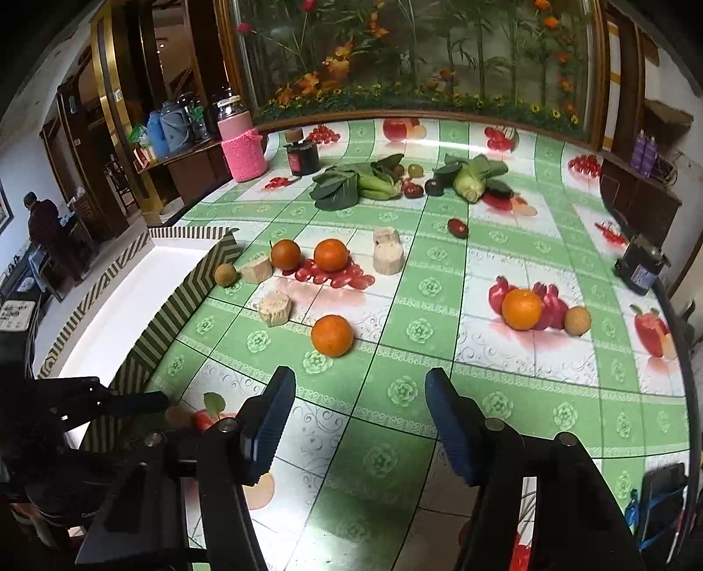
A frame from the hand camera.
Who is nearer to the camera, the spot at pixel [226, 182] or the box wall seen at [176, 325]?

box wall seen at [176, 325]

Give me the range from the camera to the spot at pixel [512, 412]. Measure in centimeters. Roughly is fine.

15

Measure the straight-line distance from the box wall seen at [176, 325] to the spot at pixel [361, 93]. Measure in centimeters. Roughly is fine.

129

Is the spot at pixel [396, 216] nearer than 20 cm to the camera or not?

no

